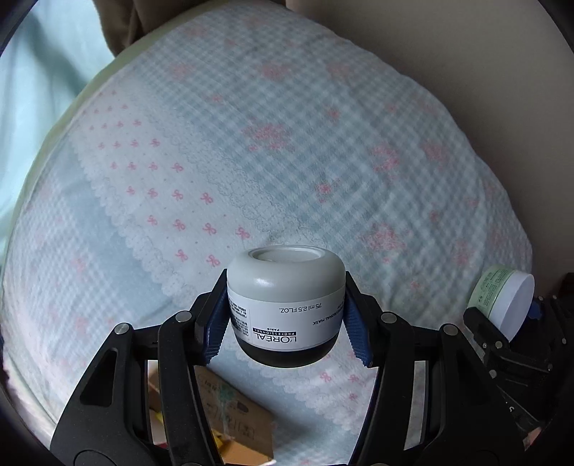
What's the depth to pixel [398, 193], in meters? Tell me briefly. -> Relative to the camera, pixel [398, 193] sits at a depth of 0.273 m.
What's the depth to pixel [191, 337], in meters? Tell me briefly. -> Relative to the camera, pixel [191, 337] sits at a depth of 0.068 m.
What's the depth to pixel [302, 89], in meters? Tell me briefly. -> Relative to the camera, pixel [302, 89] sits at a depth of 0.285 m.
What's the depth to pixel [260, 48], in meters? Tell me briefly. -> Relative to the camera, pixel [260, 48] sits at a depth of 0.295 m.
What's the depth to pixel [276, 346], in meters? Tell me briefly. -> Relative to the camera, pixel [276, 346] sits at a depth of 0.081 m.
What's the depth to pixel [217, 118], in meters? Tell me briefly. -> Relative to the camera, pixel [217, 118] sits at a depth of 0.274 m.
